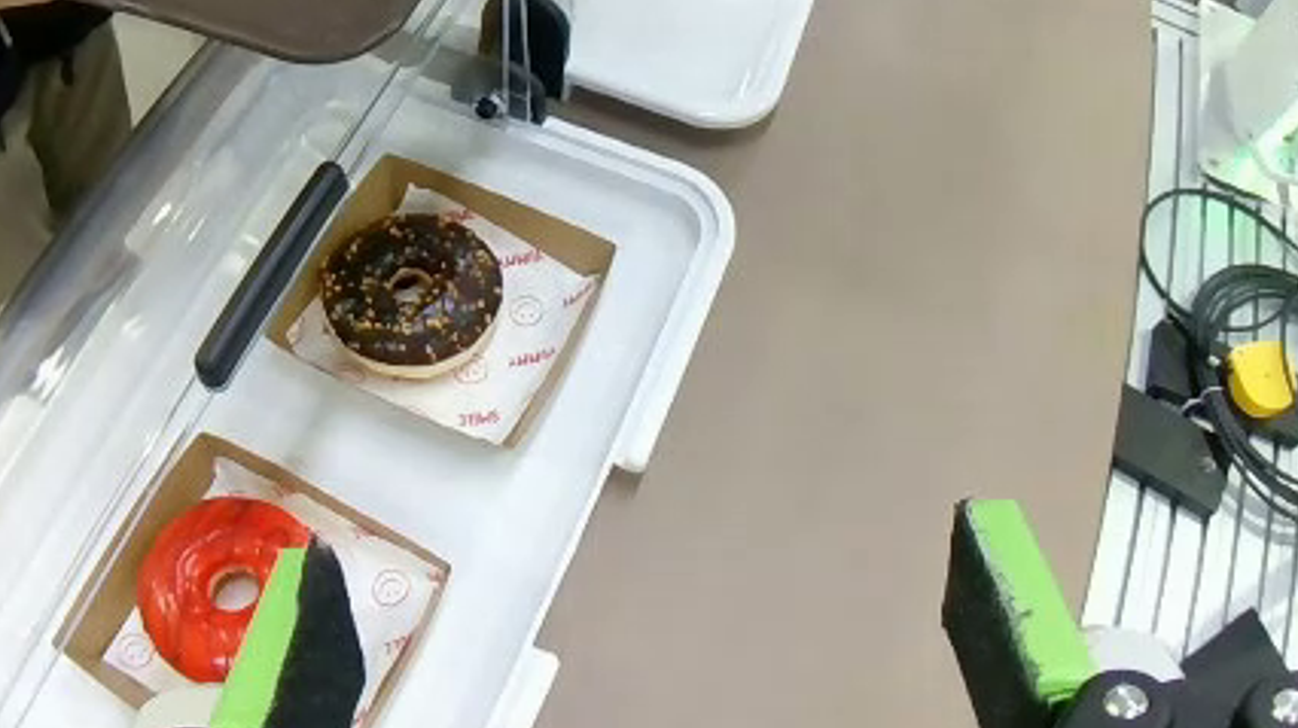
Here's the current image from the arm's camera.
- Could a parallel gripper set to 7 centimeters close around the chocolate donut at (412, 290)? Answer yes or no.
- no
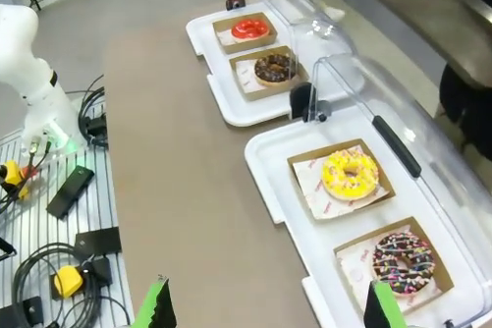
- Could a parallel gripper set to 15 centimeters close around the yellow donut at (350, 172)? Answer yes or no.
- yes
